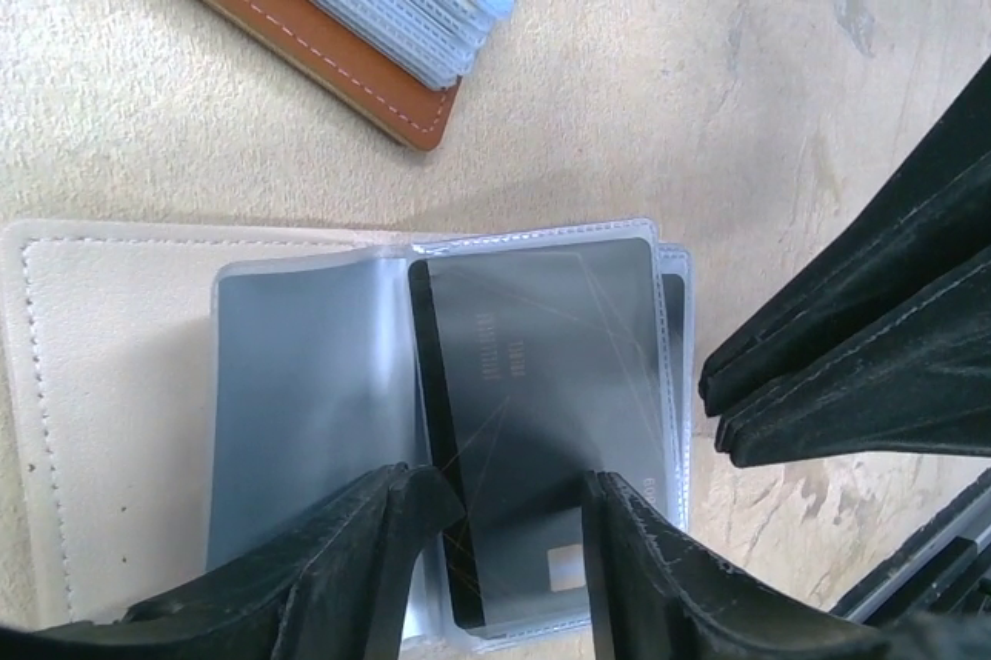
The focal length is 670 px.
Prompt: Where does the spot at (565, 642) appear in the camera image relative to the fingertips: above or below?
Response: Below.

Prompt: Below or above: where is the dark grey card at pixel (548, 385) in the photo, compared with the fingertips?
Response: Above.

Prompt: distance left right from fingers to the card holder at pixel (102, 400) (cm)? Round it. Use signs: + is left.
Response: +7

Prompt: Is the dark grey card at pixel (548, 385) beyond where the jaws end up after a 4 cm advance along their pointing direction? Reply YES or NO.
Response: NO.

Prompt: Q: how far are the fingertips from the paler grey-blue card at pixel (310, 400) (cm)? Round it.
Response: 4

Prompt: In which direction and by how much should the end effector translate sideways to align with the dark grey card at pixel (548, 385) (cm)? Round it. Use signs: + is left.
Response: -1

